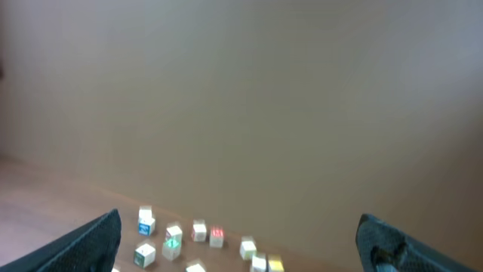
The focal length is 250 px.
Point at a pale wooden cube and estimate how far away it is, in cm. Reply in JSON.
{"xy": [247, 246], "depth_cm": 58.4}
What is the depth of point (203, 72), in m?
0.646
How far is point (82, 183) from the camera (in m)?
0.773
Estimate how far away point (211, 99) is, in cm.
65.2
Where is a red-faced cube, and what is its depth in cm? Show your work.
Location: (216, 235)
Edges: (216, 227), (216, 247)
Apparent span = 247 - 227 = 20 px
Actual span ~ 4.8 cm
Distance from the camera = focal length * actual span / apparent span = 250 * 4.8 / 20 = 60.0 cm
